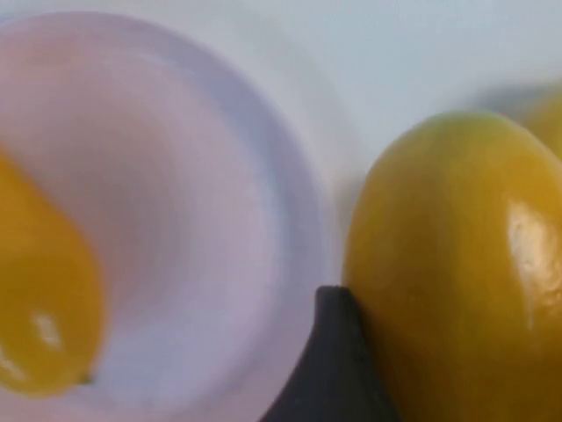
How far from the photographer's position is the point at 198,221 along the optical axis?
237 mm

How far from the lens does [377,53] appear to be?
0.234 m

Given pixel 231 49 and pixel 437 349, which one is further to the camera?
pixel 231 49

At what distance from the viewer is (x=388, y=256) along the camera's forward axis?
0.101 m

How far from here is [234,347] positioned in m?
0.239

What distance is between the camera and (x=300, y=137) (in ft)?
0.775

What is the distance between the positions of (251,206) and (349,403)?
17.2cm

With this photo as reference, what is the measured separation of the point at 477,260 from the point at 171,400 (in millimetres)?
187

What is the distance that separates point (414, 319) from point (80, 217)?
0.604 feet

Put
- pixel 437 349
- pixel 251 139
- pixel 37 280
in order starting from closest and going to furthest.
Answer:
pixel 437 349 < pixel 37 280 < pixel 251 139

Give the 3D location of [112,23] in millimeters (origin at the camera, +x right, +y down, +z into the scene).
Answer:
(-69, -82, 224)

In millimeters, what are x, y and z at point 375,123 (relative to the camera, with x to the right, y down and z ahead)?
(43, -42, 235)

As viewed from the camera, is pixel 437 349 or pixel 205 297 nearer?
pixel 437 349

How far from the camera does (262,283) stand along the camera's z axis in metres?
0.237

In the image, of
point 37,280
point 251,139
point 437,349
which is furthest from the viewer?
point 251,139

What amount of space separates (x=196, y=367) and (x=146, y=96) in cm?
12.3

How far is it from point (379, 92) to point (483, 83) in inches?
1.75

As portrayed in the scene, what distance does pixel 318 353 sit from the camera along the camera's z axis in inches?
3.22

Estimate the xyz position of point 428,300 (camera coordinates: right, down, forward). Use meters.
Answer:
(0.026, 0.014, 0.093)

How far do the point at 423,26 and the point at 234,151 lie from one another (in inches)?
3.87

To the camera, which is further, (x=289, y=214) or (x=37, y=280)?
(x=289, y=214)

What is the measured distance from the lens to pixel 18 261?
8.02 inches

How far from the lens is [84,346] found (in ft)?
0.737
